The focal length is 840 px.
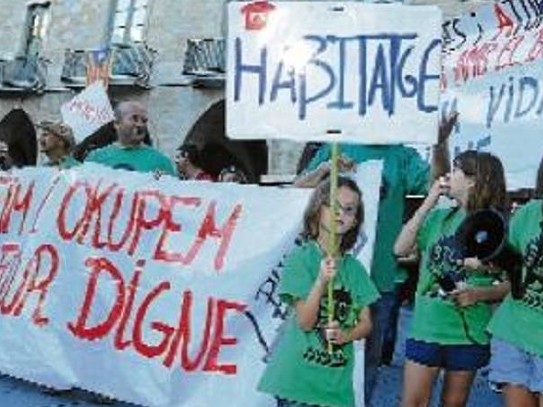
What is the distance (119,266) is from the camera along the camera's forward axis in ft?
14.8

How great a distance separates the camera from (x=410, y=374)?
327cm

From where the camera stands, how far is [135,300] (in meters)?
4.36

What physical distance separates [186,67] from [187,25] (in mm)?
1227

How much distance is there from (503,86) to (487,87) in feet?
0.46

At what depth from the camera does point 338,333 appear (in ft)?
8.99

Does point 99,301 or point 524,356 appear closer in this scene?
point 524,356

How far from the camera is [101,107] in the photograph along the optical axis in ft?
27.3

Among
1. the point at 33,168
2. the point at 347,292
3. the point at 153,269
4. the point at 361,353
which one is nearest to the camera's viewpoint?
the point at 347,292

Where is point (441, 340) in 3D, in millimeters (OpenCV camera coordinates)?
(644, 520, 3224)

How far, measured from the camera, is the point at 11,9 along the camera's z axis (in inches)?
834

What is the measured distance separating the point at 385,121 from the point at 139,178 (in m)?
2.02

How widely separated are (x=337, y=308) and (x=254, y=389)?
1.16 metres

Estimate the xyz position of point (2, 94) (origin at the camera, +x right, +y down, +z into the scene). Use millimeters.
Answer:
(-6646, -2702, 20560)

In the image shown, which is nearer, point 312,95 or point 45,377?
point 312,95

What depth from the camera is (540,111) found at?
14.5ft

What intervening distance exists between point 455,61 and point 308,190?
184 centimetres

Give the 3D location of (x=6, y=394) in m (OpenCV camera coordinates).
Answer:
(-1.40, 1.01, 4.41)

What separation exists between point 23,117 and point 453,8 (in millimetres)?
12117

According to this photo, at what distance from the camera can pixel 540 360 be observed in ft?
9.41

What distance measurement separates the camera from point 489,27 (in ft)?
16.9

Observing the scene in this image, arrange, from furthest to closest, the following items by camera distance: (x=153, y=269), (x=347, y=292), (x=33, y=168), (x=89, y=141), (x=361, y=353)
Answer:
(x=89, y=141), (x=33, y=168), (x=153, y=269), (x=361, y=353), (x=347, y=292)

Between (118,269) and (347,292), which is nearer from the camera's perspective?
(347,292)
